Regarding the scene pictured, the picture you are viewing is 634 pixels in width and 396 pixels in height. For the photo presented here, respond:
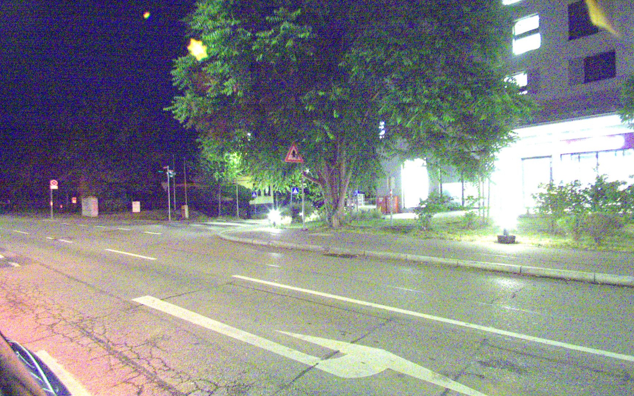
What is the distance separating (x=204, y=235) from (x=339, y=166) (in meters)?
6.58

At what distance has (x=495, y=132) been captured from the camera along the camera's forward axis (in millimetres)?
11301

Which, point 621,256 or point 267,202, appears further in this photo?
point 267,202

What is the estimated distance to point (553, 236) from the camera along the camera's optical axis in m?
9.53

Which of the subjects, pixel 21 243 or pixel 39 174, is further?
pixel 39 174

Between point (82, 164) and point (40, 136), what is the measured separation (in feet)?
44.4

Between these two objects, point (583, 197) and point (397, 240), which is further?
point (583, 197)

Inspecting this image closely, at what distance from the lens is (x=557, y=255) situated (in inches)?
275

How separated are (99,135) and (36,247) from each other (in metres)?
22.5

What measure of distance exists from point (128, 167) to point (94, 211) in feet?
16.2

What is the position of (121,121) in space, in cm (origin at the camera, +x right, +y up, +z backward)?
(-1952, 740, -3367)

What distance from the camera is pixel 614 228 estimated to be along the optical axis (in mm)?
7765

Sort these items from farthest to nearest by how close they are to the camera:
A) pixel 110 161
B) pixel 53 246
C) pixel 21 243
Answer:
pixel 110 161, pixel 21 243, pixel 53 246

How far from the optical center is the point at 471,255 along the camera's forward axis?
735 centimetres

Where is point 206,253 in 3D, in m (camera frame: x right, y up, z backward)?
(-2.96, -1.45, -9.09)

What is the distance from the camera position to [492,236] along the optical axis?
9.81m

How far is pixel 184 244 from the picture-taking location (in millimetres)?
11137

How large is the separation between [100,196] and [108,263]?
2481cm

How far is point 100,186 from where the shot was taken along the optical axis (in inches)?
1128

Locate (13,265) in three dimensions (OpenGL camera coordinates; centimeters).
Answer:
(-701, -152, -770)

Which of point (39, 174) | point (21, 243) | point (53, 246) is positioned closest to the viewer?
point (53, 246)

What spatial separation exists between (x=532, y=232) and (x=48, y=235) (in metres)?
19.0

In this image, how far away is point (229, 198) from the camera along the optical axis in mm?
38388
